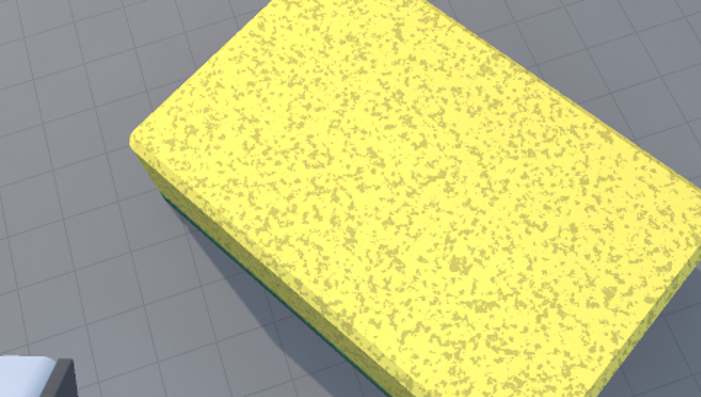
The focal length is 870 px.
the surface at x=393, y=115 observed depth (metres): 0.193
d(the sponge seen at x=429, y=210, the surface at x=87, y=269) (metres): 0.091
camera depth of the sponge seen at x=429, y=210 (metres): 0.184
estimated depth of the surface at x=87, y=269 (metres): 0.218
